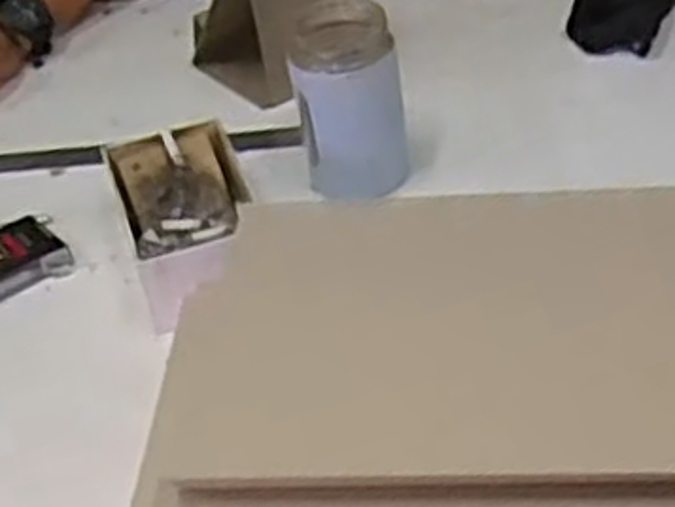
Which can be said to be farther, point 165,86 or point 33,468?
point 165,86

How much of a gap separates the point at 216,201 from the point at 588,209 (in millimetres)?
338

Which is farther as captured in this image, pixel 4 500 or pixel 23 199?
pixel 23 199

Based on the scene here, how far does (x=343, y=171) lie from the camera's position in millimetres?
888

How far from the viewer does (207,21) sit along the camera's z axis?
3.426 ft

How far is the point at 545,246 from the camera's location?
24.90 inches

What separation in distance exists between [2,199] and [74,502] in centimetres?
34.1

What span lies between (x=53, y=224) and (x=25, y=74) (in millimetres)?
290

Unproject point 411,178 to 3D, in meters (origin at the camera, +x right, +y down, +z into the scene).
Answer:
(0.057, -0.058, 0.907)

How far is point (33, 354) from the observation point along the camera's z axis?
80.4 centimetres

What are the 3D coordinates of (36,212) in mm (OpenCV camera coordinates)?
(-235, -31, 939)

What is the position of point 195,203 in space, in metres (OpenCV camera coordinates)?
(-0.105, -0.037, 0.882)

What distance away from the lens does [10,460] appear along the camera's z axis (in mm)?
733

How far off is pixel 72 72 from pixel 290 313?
60.1cm

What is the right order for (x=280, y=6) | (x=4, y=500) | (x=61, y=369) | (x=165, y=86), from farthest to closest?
1. (x=165, y=86)
2. (x=280, y=6)
3. (x=61, y=369)
4. (x=4, y=500)

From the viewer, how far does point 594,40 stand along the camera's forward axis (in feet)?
3.434

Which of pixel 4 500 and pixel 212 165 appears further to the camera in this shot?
pixel 212 165

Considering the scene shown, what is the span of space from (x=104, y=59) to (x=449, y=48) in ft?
1.087

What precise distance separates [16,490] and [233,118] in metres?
0.446

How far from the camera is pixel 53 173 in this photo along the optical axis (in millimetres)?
989

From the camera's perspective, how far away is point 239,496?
53.9cm

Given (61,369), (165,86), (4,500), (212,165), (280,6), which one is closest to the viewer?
(4,500)

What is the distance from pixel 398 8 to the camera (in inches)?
45.01
